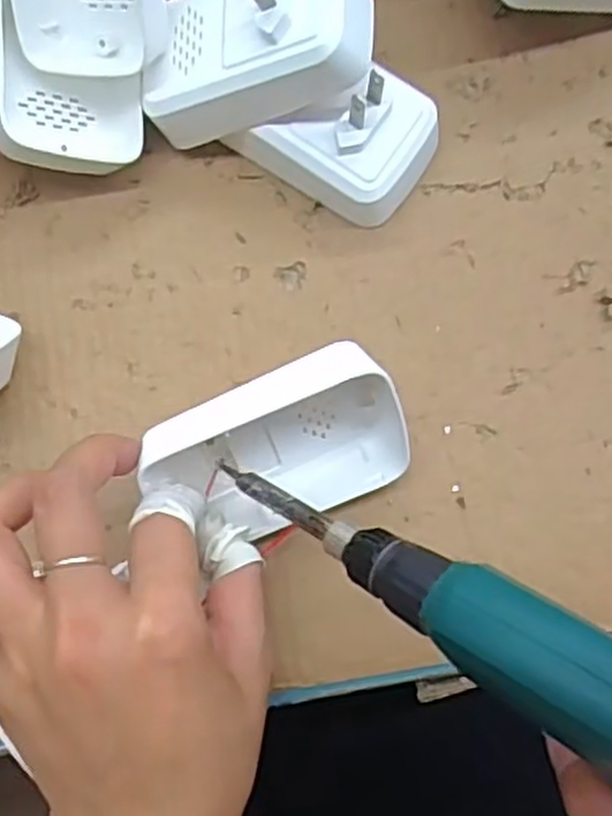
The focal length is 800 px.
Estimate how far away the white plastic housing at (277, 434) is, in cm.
29.8
